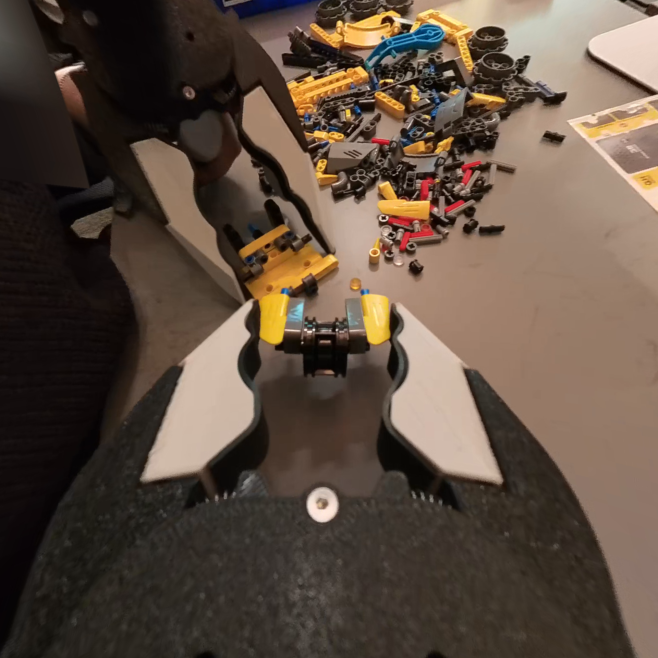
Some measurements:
Which one is closer up, the printed sticker sheet at pixel (626, 142) or the wheel sub-assembly at pixel (322, 326)?
wheel sub-assembly
Which one is closer up, the spot at (259, 90) or the spot at (636, 10)?
spot at (259, 90)
Which one is closer up, the spot at (464, 302) or the spot at (583, 526)?
spot at (583, 526)
Which one is closer up, the spot at (493, 473) or the spot at (152, 44)?
spot at (493, 473)
From where this photo was taken, how far away is the spot at (70, 542) (millimeters)? Digits only.
50
